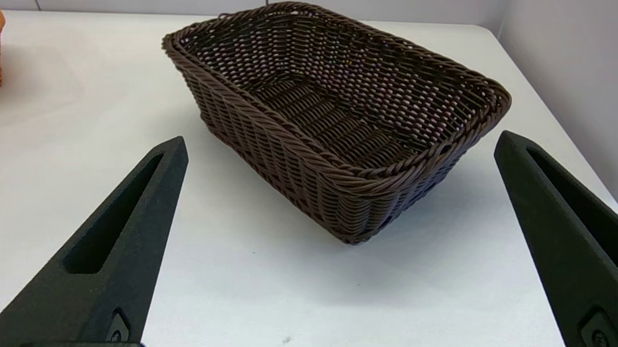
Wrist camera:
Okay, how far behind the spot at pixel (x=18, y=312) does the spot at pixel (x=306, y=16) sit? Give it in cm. roughly 45.8 cm
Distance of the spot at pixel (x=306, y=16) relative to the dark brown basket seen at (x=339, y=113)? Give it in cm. roughly 14.0 cm
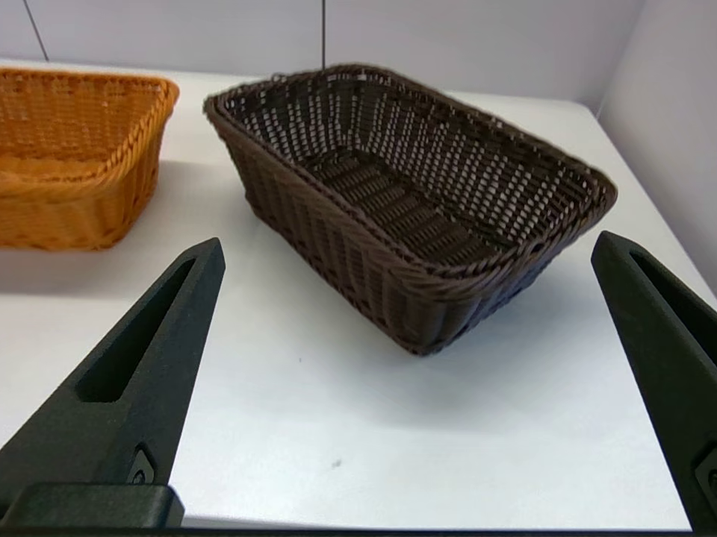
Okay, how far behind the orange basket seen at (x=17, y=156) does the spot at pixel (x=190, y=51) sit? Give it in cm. roughly 20.8 cm
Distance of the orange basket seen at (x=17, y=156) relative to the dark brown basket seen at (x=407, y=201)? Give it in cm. roughly 43.8 cm
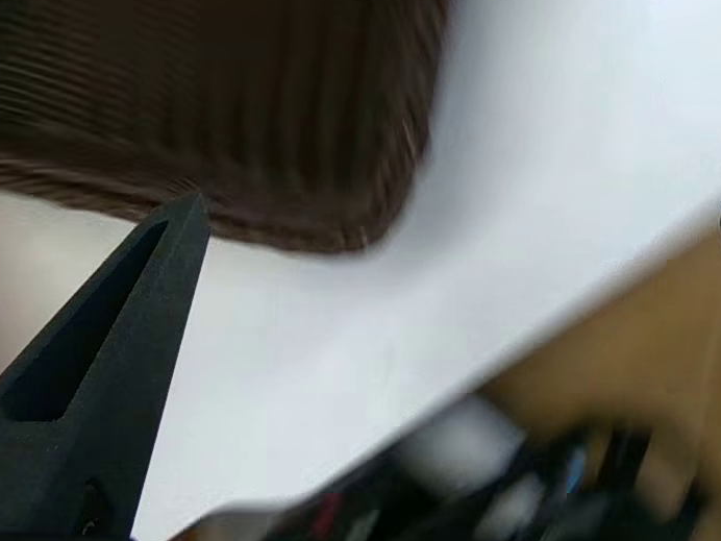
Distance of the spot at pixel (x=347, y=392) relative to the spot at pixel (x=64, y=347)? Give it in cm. roughly 28.8 cm
